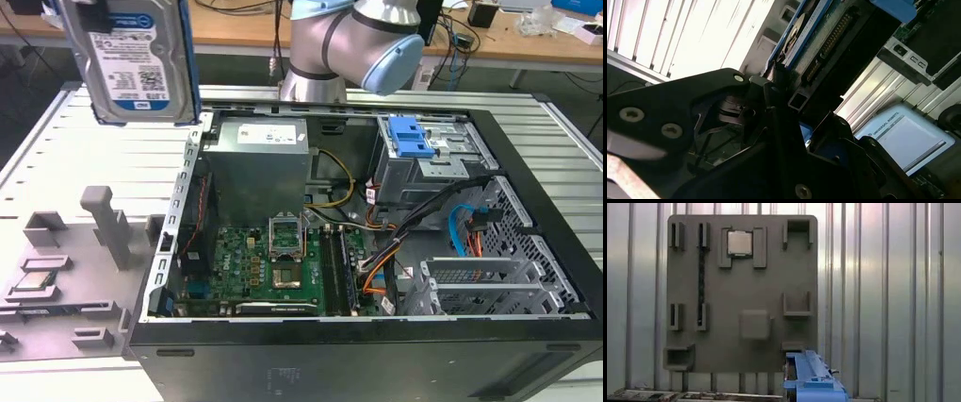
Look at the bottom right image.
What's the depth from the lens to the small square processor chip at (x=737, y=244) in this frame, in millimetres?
466
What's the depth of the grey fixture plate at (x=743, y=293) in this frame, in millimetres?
474
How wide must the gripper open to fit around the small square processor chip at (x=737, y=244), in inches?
1.3
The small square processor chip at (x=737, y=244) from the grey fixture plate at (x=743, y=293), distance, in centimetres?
6.7
